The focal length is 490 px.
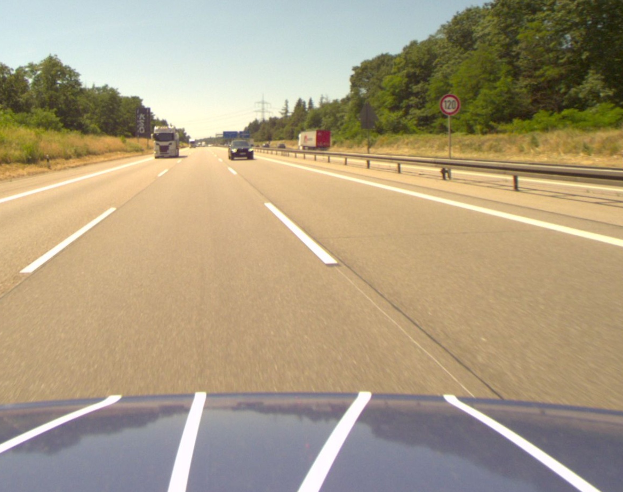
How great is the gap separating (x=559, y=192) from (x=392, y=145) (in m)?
64.7

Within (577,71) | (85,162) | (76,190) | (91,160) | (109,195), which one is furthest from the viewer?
(577,71)

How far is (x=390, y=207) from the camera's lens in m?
11.8

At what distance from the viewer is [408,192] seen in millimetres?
14952

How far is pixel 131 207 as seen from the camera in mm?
12153

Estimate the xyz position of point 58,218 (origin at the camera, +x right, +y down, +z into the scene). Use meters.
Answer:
(-5.85, -0.55, 10.35)

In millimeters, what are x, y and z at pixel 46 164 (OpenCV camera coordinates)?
(-18632, -5425, 30618)

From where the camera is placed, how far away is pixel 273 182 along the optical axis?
18855 millimetres

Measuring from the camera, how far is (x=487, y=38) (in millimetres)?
73282

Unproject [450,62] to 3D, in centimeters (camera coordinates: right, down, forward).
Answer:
(2168, -3022, 8192)

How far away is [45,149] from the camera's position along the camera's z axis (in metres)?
32.7

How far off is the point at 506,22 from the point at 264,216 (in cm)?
6889

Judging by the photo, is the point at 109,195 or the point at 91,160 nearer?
the point at 109,195

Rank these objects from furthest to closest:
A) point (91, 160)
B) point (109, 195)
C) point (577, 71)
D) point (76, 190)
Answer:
point (577, 71) > point (91, 160) > point (76, 190) > point (109, 195)

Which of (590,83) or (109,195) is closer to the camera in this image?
(109,195)

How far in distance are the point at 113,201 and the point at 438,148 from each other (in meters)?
55.8

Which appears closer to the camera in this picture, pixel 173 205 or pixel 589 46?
pixel 173 205

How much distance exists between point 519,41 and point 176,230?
2795 inches

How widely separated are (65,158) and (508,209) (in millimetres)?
35303

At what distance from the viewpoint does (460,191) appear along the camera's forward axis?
15.3 meters

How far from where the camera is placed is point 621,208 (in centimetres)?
1197

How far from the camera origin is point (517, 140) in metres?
51.5

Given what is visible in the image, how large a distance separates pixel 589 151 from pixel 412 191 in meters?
31.7
